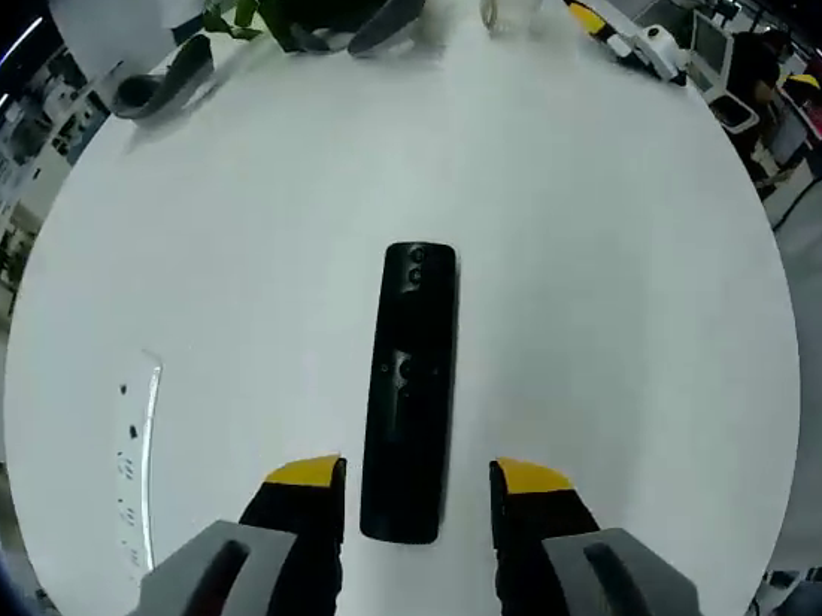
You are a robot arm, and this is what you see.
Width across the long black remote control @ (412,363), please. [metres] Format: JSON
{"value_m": 0.038}
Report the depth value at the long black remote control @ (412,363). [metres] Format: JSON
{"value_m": 0.145}
